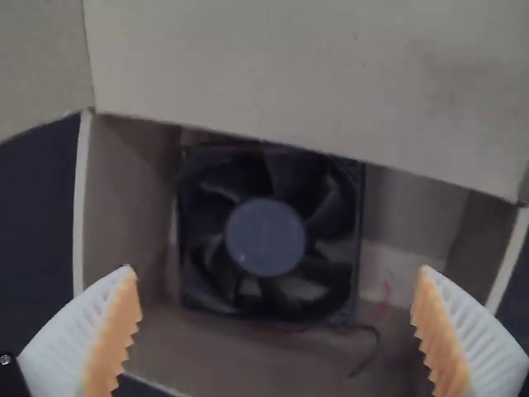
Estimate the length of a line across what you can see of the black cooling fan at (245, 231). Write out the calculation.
Physical size ≈ 9.7 cm
Edges: (180, 228), (360, 237)
Size in pixels = sqrt((360 - 180)^2 + (237 - 228)^2) = 180 px
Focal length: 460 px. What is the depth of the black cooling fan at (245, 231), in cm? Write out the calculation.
Depth = focal length * physical size / size in pixels = 460 * 9.7 / 180 = 24.8 cm
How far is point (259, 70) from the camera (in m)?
0.14
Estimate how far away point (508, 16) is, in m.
0.10
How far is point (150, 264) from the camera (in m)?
0.26
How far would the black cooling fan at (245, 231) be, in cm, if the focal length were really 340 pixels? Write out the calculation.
Depth = focal length * physical size / size in pixels = 340 * 9.7 / 180 = 18.3 cm
